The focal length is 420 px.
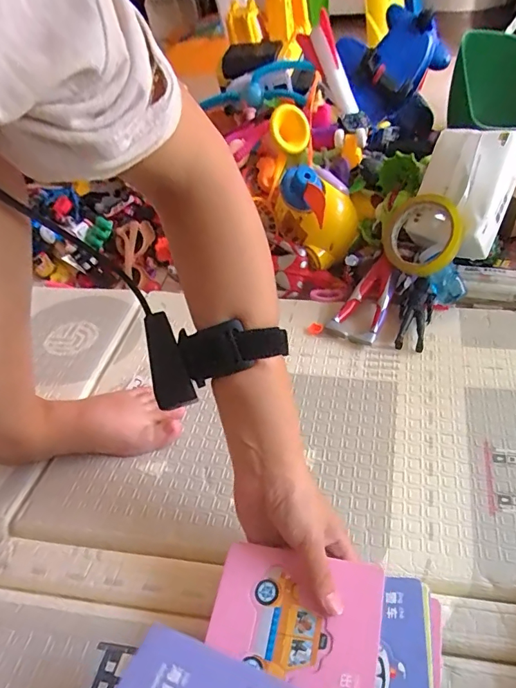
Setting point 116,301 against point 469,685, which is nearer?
point 469,685

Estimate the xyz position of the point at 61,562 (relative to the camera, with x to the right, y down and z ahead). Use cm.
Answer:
(-17.9, 20.9, 39.7)

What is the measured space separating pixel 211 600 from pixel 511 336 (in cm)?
46.2

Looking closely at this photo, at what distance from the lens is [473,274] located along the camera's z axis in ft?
1.845

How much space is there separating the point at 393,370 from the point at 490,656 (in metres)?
0.309

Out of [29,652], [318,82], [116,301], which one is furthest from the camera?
[318,82]

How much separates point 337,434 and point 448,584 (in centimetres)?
18.5

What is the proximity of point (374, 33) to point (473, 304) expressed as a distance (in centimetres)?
121.9

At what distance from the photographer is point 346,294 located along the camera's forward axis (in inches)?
24.60

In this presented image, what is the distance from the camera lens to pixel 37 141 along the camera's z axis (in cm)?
21.3

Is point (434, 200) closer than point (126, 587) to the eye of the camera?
No

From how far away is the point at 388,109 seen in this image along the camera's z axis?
735 millimetres

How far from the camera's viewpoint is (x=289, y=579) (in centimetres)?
29.6

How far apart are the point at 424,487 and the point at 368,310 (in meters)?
0.279

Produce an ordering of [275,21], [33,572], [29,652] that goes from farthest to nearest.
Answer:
[275,21], [33,572], [29,652]

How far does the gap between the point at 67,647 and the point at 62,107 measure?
0.379m

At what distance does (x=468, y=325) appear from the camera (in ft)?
1.722

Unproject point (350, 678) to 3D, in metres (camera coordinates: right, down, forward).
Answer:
(0.064, 0.234, 0.252)

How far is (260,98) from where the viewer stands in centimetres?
82.8

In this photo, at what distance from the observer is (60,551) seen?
407mm

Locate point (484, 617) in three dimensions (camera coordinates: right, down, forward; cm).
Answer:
(18.6, 22.4, 28.7)

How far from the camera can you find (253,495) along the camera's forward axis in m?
0.305

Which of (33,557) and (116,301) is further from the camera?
(116,301)
